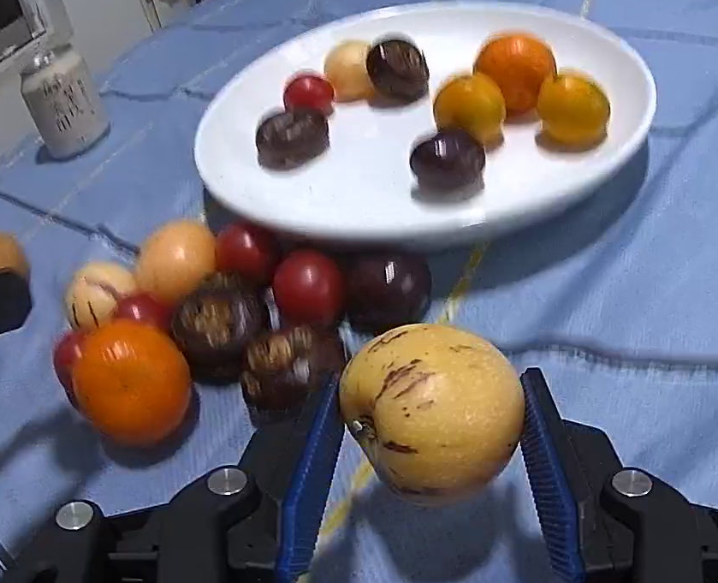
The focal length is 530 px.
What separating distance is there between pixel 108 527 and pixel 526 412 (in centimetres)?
8.5

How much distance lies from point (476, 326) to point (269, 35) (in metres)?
0.43

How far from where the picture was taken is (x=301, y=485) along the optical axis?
8.6 cm

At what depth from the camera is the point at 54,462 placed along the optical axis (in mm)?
193

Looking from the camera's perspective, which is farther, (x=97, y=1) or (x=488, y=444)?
(x=97, y=1)

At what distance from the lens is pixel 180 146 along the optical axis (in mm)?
360

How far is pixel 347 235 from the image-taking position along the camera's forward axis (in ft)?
0.65

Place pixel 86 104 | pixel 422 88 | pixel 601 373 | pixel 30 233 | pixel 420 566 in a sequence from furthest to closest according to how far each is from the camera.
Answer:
pixel 86 104 → pixel 30 233 → pixel 422 88 → pixel 601 373 → pixel 420 566

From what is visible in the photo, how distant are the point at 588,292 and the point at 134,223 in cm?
25.7

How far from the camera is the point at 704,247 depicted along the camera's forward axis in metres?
0.19

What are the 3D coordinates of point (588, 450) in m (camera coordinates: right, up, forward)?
(0.041, -0.030, 0.087)

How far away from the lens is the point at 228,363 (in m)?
0.20

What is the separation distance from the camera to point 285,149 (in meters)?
0.28

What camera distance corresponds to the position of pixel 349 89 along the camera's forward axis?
315 mm

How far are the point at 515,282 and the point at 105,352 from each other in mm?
160

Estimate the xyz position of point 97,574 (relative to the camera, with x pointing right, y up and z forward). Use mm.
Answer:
(-41, -43, 65)

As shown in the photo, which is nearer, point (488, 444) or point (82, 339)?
point (488, 444)

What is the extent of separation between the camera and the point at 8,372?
0.24m

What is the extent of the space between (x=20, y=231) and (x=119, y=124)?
0.474 feet

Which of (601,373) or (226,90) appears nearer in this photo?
(601,373)

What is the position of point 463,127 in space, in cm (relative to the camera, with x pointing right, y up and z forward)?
(5.0, 8.0, 24.5)

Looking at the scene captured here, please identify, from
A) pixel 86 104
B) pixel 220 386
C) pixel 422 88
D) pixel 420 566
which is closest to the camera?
pixel 420 566

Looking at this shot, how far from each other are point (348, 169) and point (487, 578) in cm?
20.9
